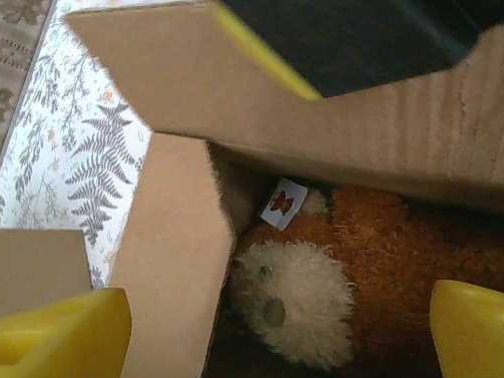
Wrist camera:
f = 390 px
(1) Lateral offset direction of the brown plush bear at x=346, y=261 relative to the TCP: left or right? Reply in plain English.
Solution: To grasp the brown plush bear at x=346, y=261, the jaws have to slide right.
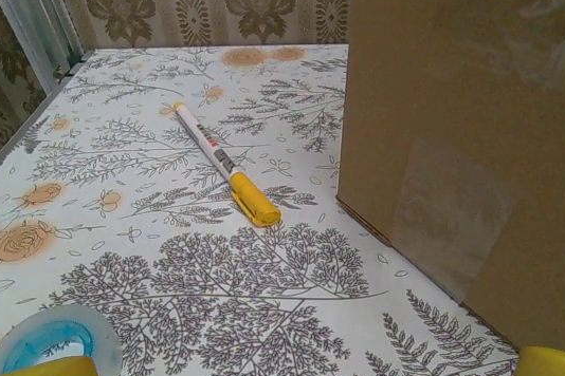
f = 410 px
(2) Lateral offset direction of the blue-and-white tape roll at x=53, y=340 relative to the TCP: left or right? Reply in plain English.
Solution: To grasp the blue-and-white tape roll at x=53, y=340, the jaws have to slide left.
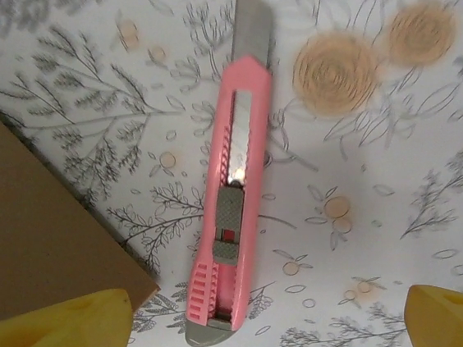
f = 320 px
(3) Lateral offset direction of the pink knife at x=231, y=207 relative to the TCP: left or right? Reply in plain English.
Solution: To grasp the pink knife at x=231, y=207, the jaws have to slide left.
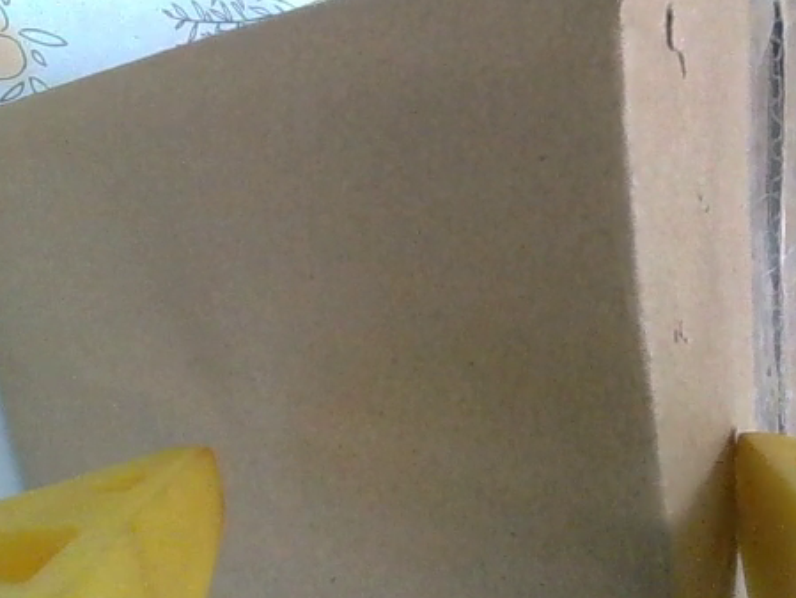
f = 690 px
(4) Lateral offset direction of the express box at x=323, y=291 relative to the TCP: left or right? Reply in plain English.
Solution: To grasp the express box at x=323, y=291, the jaws have to slide left.
